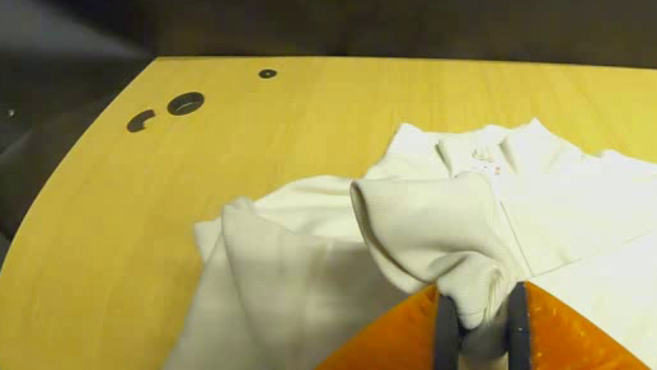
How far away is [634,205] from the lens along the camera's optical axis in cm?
29.3

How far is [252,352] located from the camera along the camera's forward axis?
25.0 cm

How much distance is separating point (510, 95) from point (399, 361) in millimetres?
462

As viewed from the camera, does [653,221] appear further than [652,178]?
No

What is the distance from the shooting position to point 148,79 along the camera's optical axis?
0.61 metres

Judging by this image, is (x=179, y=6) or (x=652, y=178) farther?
(x=179, y=6)

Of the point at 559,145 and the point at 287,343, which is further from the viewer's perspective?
the point at 559,145

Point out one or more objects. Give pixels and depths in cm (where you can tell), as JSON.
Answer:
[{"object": "wooden table", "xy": [108, 218]}, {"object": "white long-sleeved garment", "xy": [642, 256], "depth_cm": 25.0}]

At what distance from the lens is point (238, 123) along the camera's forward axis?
0.49m

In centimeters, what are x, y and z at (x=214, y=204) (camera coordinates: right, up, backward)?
(-11.6, -2.5, -39.9)

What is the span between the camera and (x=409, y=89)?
50.0 cm

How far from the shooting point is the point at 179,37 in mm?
572

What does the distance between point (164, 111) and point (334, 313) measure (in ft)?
1.34

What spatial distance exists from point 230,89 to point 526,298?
1.672ft

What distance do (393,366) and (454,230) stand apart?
84 millimetres

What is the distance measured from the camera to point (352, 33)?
52.5cm

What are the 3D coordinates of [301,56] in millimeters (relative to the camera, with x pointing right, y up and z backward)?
(-48, 210, -582)

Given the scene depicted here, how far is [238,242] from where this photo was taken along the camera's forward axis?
0.30 metres
